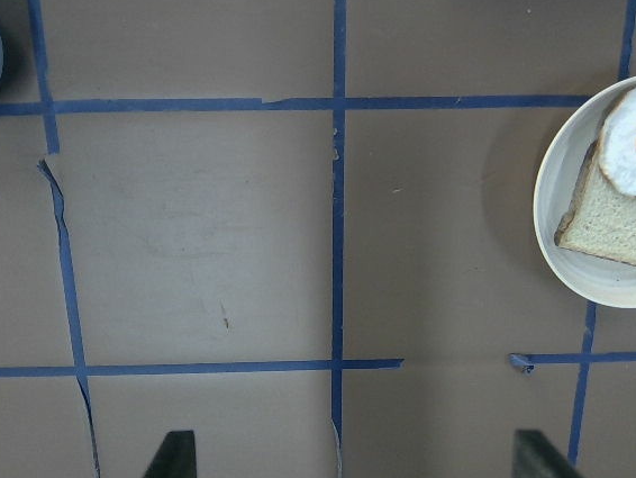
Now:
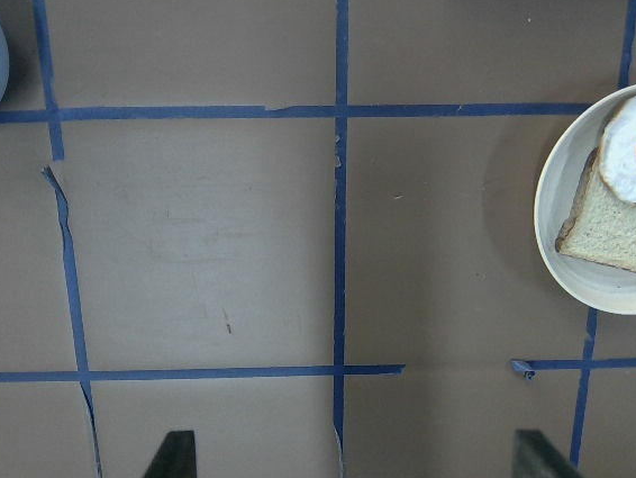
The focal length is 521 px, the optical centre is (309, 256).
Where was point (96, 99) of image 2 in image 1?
[91, 91]
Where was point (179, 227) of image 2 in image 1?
[175, 221]
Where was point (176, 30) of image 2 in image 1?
[172, 22]
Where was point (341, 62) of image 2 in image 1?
[338, 54]
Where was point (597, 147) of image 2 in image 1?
[597, 140]
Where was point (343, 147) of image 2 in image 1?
[341, 140]
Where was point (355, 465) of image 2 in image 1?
[354, 459]
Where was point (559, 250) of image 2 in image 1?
[558, 243]
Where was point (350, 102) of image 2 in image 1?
[347, 95]
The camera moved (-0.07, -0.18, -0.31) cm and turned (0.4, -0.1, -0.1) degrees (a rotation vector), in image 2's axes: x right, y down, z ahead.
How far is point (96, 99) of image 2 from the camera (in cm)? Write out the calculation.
Match in image 1: (91, 91)
Lens distortion: small
With the camera's turn undone = (91, 91) rotated by (-0.4, 0.1, 0.1) degrees = (93, 95)
Disparity in y = 95 - 99 = -4 px, too small to triangulate
Depth: about 43.2 cm
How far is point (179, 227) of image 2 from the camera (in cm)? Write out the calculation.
Match in image 1: (175, 221)
Lens distortion: small
With the camera's turn undone = (175, 221) rotated by (-0.4, 0.1, 0.1) degrees = (176, 224)
Disparity in x = 176 - 179 = -3 px, too small to triangulate
Depth: about 45.9 cm
